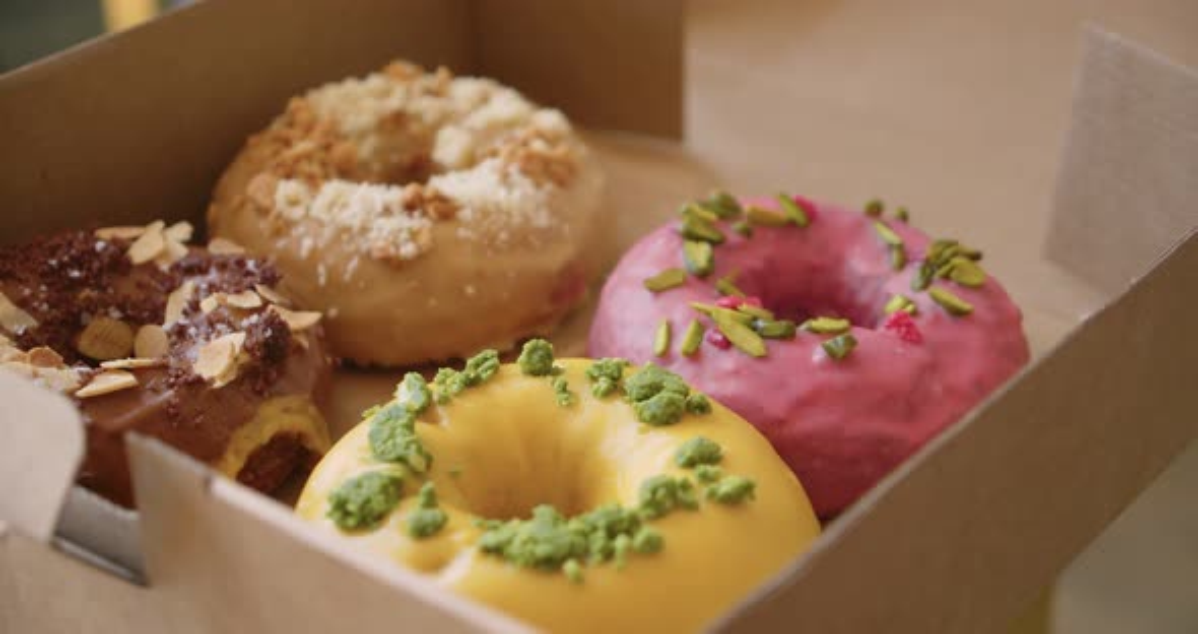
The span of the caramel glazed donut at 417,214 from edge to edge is 91 millimeters.
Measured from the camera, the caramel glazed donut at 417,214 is 505 millimeters away.
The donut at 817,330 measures 90 millimeters across.
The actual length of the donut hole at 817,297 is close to 34 millimeters.
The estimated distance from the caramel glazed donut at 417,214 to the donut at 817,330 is 105 millimeters.
